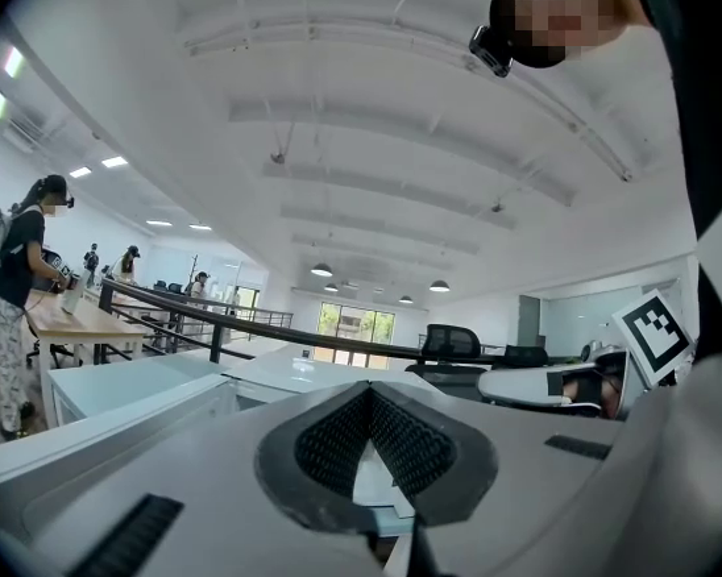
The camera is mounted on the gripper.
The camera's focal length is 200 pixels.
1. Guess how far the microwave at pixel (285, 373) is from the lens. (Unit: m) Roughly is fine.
0.4 m
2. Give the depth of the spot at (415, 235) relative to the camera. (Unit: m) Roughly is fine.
4.7 m
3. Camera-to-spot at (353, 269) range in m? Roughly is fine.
6.1 m
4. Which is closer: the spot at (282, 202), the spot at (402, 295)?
the spot at (282, 202)
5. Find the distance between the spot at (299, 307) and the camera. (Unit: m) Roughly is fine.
5.7 m
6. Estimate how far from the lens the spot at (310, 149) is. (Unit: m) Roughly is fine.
2.9 m
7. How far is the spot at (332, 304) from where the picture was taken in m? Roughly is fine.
6.0 m
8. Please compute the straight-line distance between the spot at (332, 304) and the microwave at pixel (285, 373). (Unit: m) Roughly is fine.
5.6 m
